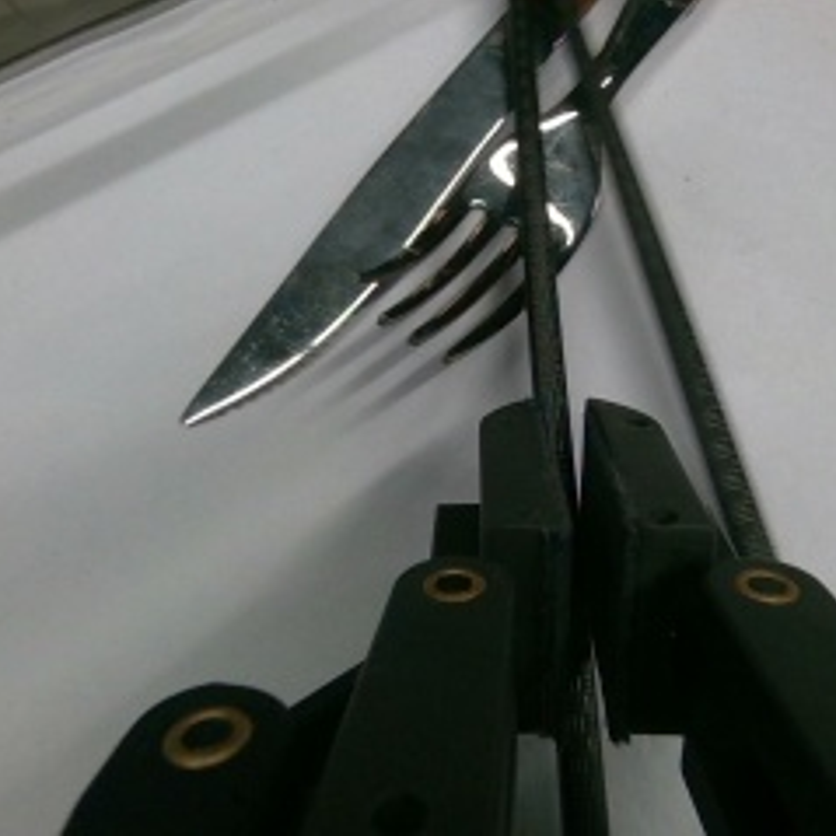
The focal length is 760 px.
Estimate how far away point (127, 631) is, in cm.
10.9
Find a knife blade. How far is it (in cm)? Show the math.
Position in the image: (355, 260)
Edges: (333, 215), (400, 267)
Size in the image = √((400 − 333)² + (267 − 215)²) = 85 px
Actual size ≈ 1.5 cm
Distance = focal length × actual size / size in the image = 760 × 1.5 / 85 = 13.4 cm
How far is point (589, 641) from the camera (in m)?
0.089
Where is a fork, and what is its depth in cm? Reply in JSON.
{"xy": [484, 187], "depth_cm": 13.7}
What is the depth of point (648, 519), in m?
0.077
